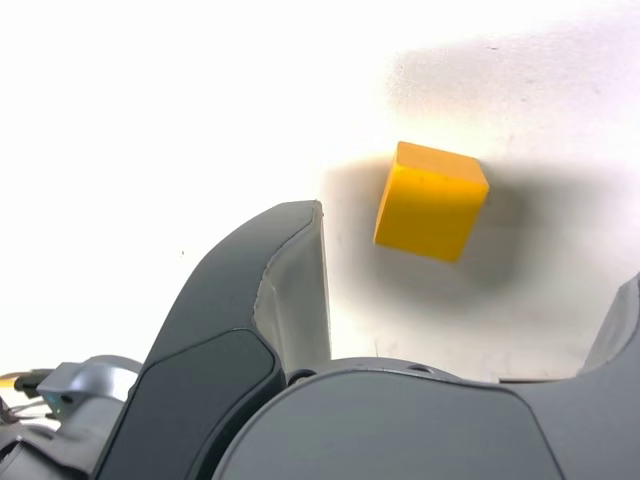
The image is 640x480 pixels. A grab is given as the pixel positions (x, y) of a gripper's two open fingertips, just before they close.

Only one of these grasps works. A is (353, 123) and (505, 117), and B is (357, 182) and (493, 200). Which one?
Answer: B

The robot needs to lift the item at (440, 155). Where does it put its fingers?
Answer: [[364, 177], [487, 205]]

